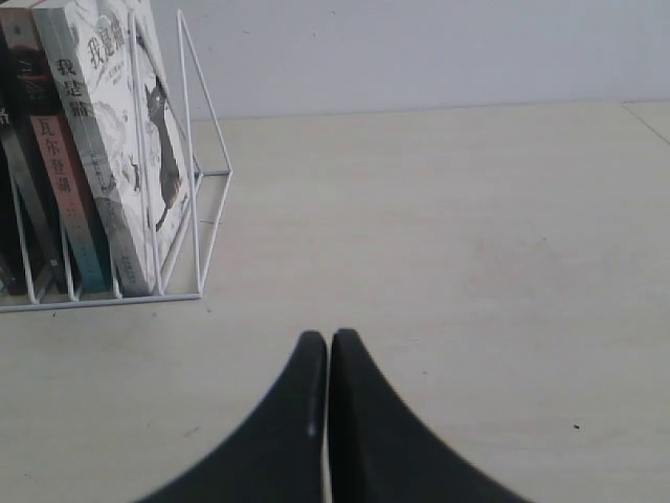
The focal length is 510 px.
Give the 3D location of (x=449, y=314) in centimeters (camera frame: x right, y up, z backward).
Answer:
(8.4, -6.2, -37.4)

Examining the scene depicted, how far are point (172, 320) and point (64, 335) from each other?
7.6 centimetres

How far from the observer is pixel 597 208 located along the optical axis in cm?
47.8

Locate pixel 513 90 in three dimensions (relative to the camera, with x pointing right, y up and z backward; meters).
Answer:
(0.232, 0.179, -0.667)

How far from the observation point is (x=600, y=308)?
374 millimetres

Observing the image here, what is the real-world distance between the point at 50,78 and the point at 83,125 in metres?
0.031

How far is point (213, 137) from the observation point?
63.9cm

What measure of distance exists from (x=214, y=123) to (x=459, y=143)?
0.303 meters

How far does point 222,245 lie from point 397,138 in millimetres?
265

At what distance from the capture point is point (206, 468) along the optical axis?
2.57 inches

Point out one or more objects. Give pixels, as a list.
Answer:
- wire rack [193, 156]

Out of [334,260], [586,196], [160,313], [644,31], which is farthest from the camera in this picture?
[644,31]

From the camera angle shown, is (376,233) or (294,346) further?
(376,233)

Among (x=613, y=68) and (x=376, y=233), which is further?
(x=613, y=68)

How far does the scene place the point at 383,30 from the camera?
61.9 cm

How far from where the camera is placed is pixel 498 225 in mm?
461

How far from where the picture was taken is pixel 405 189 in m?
0.520

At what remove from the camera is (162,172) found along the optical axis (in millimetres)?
434
